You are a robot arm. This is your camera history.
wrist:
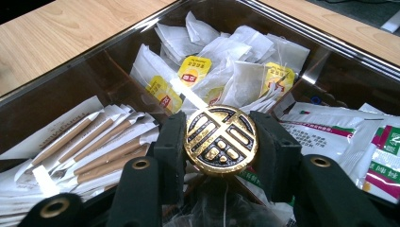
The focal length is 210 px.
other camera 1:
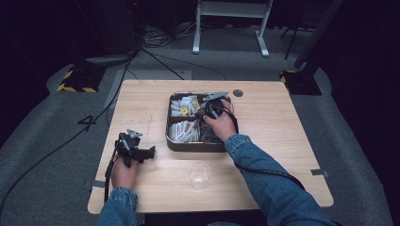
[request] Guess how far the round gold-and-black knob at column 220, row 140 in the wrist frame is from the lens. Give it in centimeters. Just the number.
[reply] 8.4
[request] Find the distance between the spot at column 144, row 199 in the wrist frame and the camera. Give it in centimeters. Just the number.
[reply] 5.2
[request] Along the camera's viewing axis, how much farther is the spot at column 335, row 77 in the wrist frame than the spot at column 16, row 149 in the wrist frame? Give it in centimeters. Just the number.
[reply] 2.9
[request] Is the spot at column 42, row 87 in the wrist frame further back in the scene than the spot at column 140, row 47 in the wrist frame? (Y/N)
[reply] N
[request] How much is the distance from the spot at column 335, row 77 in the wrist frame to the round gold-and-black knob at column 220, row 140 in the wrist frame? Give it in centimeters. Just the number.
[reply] 13.2
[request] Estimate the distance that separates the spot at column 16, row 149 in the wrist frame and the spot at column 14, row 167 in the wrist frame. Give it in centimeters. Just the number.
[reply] 1.8
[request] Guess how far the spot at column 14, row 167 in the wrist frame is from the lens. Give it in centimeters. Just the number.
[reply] 14.0
